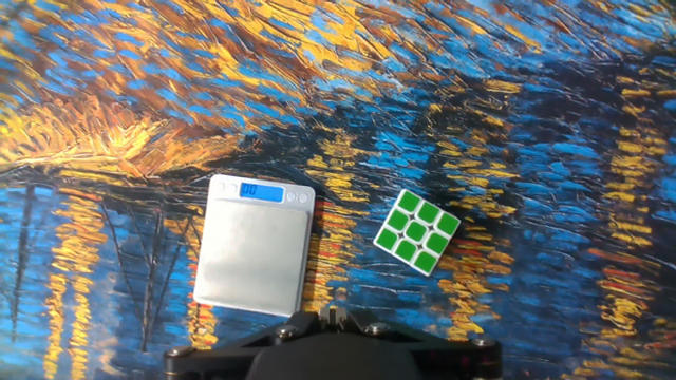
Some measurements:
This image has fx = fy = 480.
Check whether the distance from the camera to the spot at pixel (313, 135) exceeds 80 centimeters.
No.

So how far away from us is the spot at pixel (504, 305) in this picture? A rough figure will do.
45 centimeters.

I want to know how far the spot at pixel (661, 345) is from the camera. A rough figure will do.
43 centimeters.

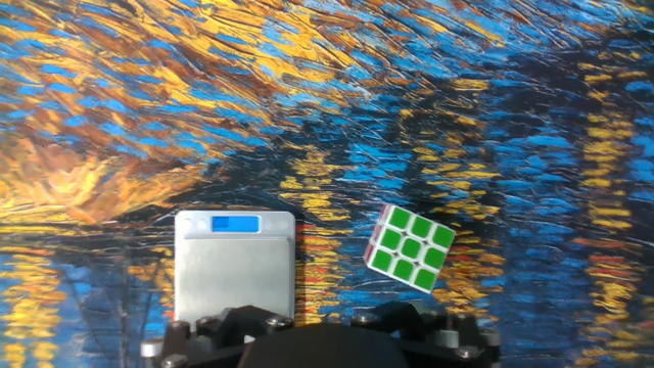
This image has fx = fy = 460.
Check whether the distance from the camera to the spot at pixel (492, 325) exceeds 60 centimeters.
No.

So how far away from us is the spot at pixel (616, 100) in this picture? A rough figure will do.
39 centimeters.

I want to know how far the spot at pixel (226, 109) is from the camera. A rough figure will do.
37 centimeters.

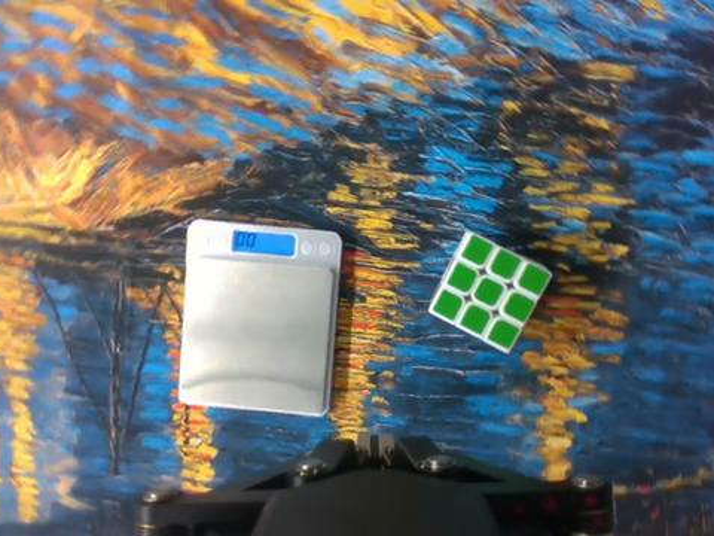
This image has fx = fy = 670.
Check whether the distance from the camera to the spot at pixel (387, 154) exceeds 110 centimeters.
No.

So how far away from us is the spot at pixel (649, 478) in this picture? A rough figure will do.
44 centimeters.

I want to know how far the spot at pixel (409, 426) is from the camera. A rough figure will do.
46 centimeters.

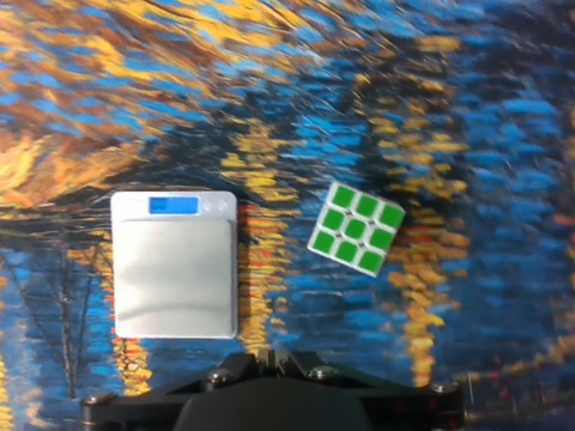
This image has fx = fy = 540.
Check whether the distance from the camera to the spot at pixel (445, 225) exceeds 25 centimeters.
Yes.

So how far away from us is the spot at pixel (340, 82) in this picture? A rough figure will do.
43 centimeters.

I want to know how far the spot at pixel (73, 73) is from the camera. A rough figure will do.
44 centimeters.

